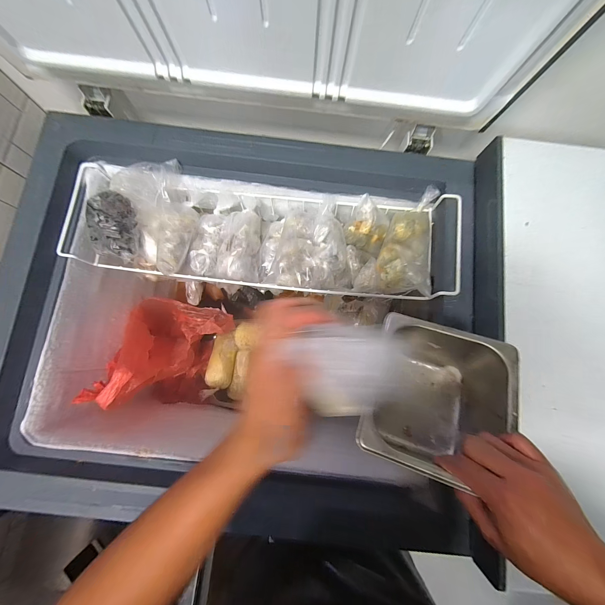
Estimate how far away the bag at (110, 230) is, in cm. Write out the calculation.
Edge pixels: (113, 190), (113, 255)
Physical span ≈ 12.9 cm
Span in pixels = 255 - 190 = 65 px
Focal length ≈ 260 px
Depth = focal length · physical span / span in pixels = 260 · 12.9 / 65 = 51.6 cm
